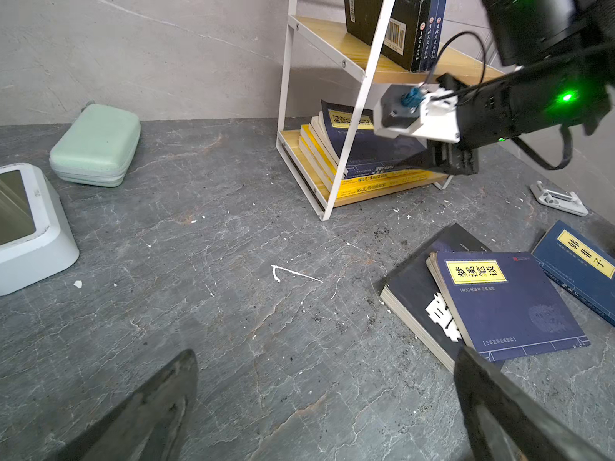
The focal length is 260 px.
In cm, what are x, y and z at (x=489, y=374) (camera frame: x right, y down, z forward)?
(5.4, 4.0, 7.4)

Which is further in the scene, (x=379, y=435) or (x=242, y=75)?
(x=242, y=75)

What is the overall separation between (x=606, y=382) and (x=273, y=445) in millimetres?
411

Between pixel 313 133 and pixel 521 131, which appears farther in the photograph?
pixel 313 133

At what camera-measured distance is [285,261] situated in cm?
35.0

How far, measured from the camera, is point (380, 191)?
42.3cm

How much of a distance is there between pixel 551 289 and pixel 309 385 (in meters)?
0.377

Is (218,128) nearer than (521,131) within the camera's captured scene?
No

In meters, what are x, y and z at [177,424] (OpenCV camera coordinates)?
(-0.042, 0.059, 0.091)

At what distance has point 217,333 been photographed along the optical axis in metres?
0.281

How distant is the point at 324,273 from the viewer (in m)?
0.347

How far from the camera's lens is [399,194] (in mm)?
482

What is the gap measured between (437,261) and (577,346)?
0.198 metres

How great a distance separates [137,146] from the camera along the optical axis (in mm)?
433

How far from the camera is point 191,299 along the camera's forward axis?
11.85 inches

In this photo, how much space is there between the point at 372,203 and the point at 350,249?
11.6 centimetres

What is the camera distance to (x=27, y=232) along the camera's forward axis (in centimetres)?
27.2
